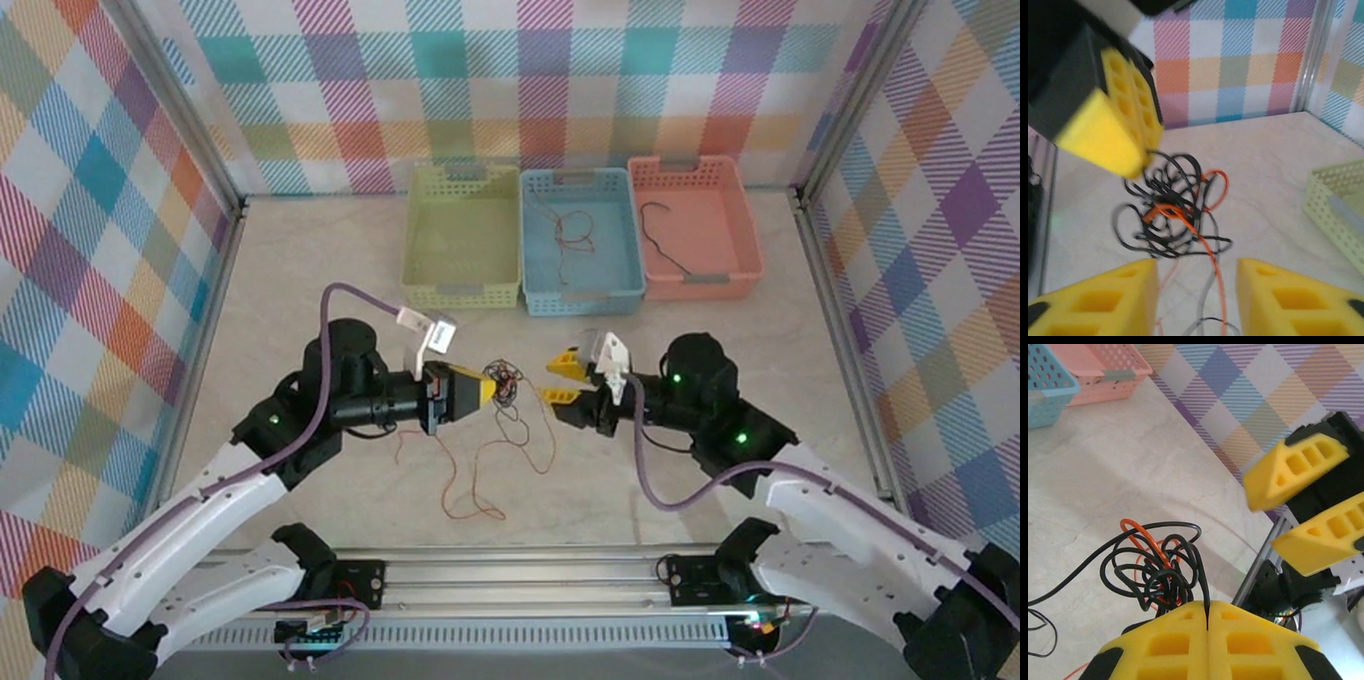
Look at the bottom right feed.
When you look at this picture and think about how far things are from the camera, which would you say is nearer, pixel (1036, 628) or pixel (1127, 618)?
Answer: pixel (1036, 628)
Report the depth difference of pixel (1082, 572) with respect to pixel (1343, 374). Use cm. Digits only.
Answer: -23.4
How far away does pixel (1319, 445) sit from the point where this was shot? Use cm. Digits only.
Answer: 15.0
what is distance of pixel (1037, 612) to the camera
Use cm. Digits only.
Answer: 29.0
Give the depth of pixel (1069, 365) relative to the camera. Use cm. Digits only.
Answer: 52.6
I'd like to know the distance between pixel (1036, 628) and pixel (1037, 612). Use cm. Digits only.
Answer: 1.6
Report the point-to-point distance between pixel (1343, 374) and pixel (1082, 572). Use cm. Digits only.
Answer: 63.3
